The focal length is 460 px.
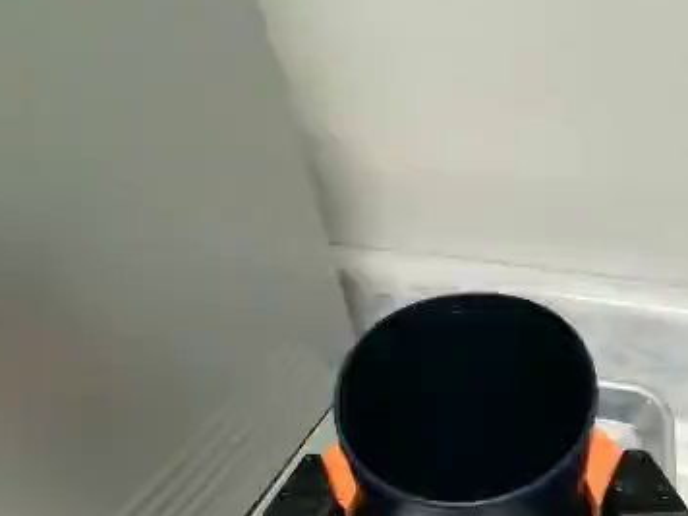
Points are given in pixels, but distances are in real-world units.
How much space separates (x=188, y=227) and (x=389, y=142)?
6.24 inches

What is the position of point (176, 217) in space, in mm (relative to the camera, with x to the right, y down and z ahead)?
(-69, -15, 233)

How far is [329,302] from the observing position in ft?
1.069

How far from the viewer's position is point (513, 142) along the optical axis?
290 millimetres

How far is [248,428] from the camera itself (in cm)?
27.2

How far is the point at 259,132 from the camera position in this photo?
26.9 centimetres

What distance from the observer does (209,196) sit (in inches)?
9.68

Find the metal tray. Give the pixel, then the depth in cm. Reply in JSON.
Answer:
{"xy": [640, 418], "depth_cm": 26.4}

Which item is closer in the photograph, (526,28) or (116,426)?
(116,426)

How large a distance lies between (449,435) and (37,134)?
0.562 feet

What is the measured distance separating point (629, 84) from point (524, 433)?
7.96 inches

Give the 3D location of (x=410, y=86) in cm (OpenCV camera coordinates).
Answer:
(4.4, -10.6, 31.4)

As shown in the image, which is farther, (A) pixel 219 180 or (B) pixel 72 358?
(A) pixel 219 180

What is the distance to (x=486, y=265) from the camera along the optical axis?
1.095 feet

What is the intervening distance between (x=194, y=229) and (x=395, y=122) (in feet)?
0.516

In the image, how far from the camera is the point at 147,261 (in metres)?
0.223

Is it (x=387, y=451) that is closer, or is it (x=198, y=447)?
(x=387, y=451)

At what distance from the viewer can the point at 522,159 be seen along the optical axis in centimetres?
29.1
